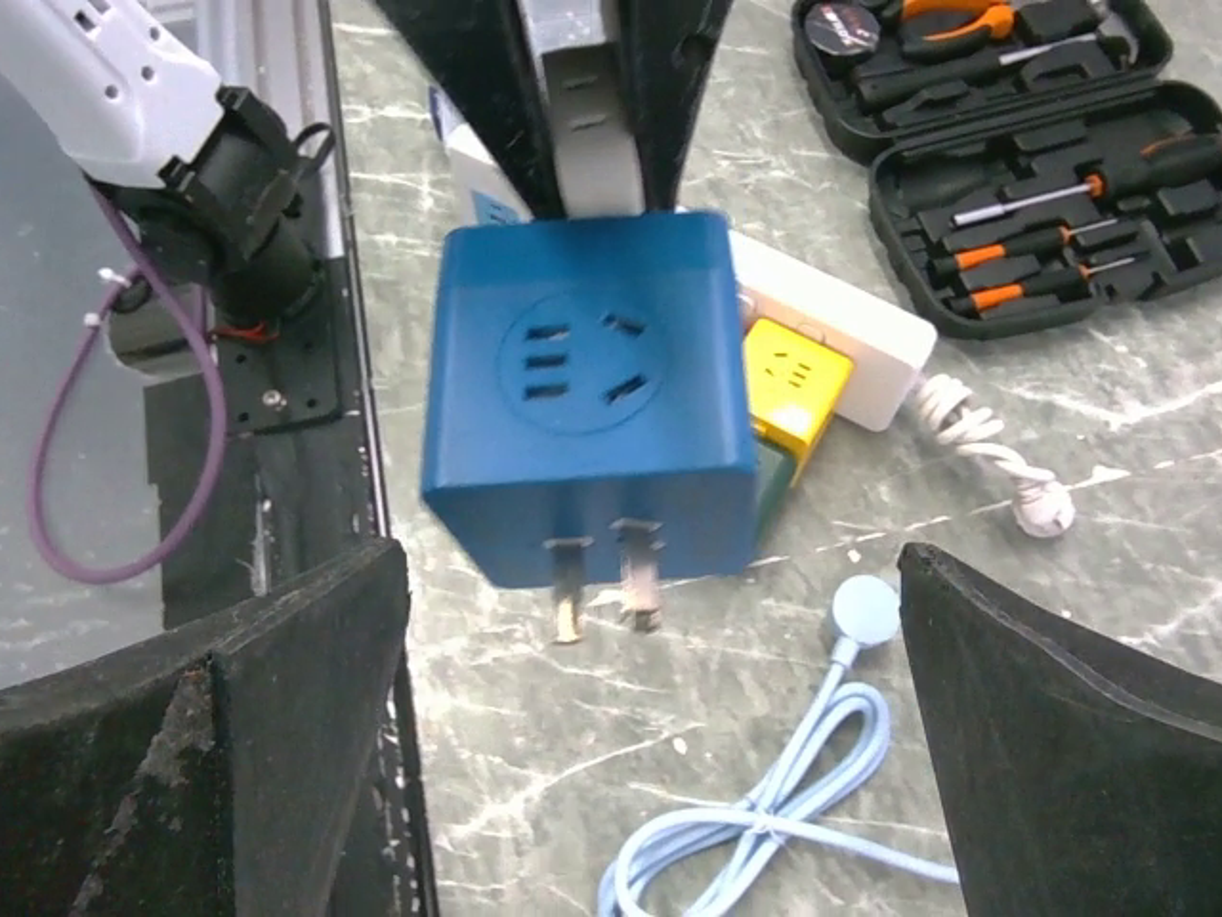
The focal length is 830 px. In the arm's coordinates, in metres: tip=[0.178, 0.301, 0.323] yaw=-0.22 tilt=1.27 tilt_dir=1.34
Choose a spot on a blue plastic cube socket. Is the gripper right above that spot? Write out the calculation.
Blue plastic cube socket: pixel (590, 434)
Where the gripper would land: (650, 571)
Error right in the picture ≈ -0.010 m
Error up in the picture ≈ 0.018 m
Picture right, in the arm's axes = (cos(yaw), sin(yaw)) = (cos(-0.22), sin(-0.22)) = (0.976, -0.218)
Picture up, in the arm's axes = (-sin(yaw), cos(yaw)) = (0.218, 0.976)
Move = error right * picture right + error up * picture up = -0.010 * (0.976, -0.218) + 0.018 * (0.218, 0.976) = (-0.006, 0.020) m
Target = tip + move = (0.178, 0.301) + (-0.006, 0.020) = (0.172, 0.321) m
Distance to move = sqrt((-0.006)^2 + 0.020^2) = 0.021 m
Lined up (within 0.02 m)? 0.021 >= 0.02, so no
